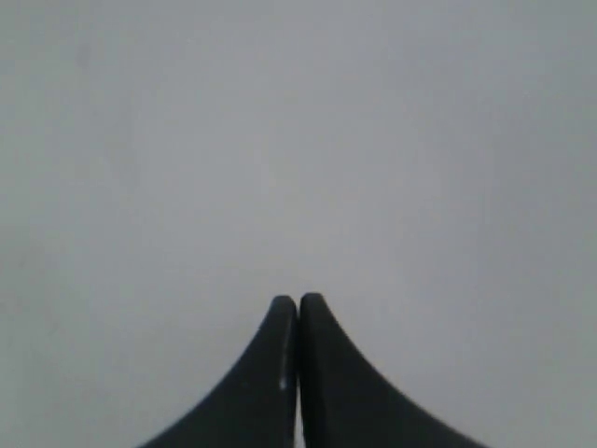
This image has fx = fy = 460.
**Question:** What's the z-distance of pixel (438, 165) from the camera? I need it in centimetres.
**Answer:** 33.3

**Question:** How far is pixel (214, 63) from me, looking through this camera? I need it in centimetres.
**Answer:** 33.1

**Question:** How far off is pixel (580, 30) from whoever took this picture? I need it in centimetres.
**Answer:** 36.6

